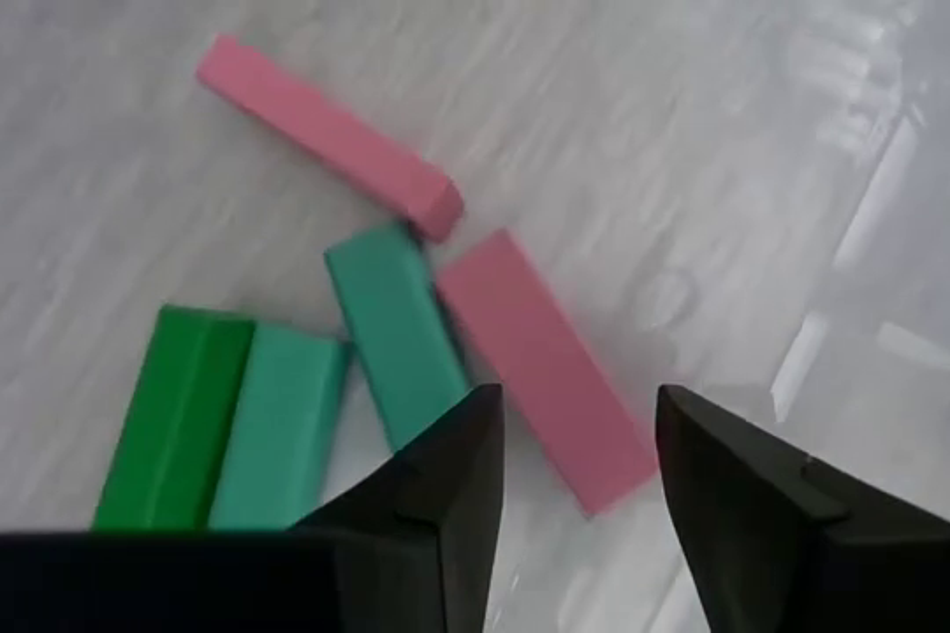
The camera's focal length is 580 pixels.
1. Splitting the image with a vertical line between the pink block at pixel (382, 167) and the green block at pixel (159, 489), is the green block at pixel (159, 489) in the right or left part?
Left.
2. If a plate must go to the left of both the pink block at pixel (382, 167) and the green block at pixel (159, 489) in the image, which one must it go beside, the green block at pixel (159, 489) or the pink block at pixel (382, 167)?
The green block.
3. Which side of the photo, top or bottom, should a crop start from so that the pink block at pixel (382, 167) disappears before the teal block at pixel (277, 458)?
Top.
